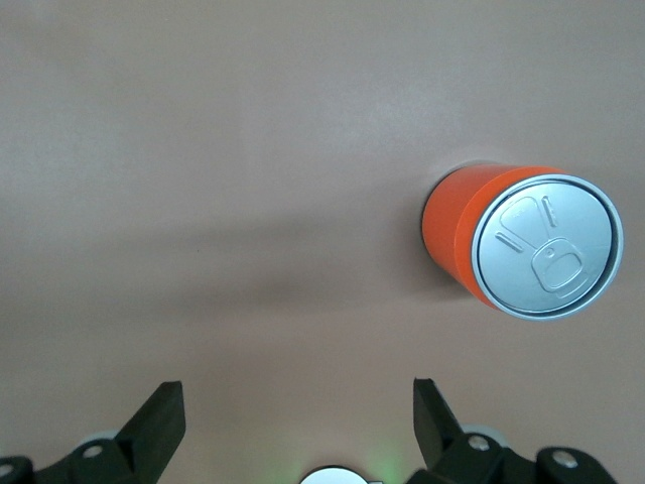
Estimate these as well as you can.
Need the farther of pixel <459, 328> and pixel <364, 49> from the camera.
pixel <459, 328>

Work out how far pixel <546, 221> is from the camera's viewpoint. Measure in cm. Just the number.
41.8

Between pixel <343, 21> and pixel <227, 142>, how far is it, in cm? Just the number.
24.6

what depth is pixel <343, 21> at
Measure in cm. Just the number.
56.1

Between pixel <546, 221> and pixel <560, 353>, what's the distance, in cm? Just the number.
36.3

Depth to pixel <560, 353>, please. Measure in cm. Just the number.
66.2

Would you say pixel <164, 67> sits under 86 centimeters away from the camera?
yep

